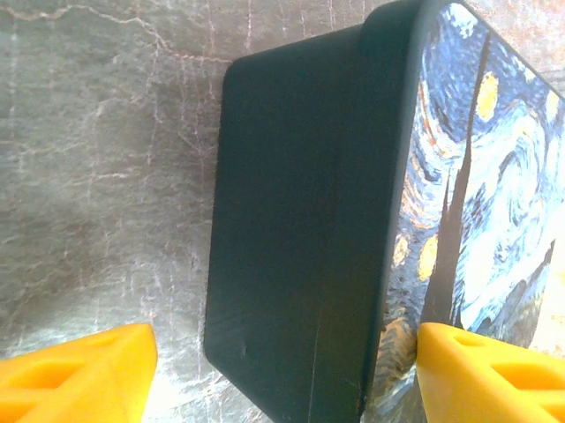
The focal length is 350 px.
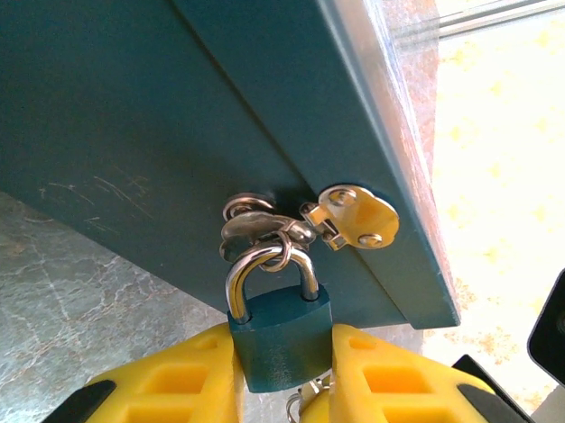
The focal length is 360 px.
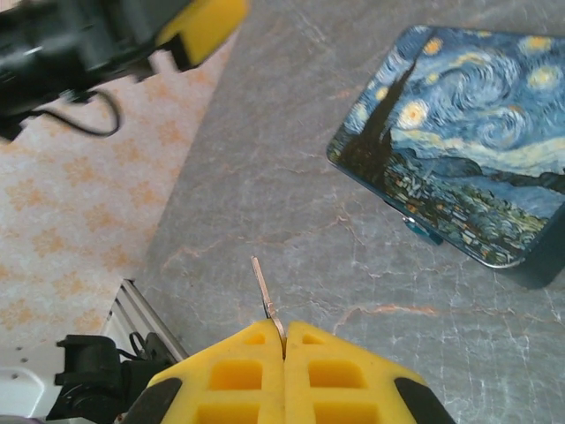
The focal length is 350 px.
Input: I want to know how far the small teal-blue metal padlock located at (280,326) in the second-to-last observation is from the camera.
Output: Depth: 7.7 cm.
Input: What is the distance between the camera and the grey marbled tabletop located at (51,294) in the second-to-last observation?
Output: Looks like 11.3 cm.
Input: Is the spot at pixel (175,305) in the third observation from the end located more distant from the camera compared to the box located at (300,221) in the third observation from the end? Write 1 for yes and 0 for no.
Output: 1
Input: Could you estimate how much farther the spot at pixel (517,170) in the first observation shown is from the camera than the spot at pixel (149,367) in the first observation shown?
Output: Around 2.9 cm deeper.
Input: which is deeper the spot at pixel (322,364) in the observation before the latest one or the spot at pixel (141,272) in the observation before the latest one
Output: The spot at pixel (141,272) in the observation before the latest one is further away.
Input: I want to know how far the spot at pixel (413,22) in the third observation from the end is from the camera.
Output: About 6.8 cm from the camera.
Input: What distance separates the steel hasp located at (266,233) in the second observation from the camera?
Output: That's 7.4 cm.
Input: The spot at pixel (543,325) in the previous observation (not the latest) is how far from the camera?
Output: 13.8 cm or so.
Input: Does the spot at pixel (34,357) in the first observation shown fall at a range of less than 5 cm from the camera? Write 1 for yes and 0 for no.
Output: 0
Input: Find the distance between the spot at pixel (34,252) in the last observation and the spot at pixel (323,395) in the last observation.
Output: About 72.9 cm apart.
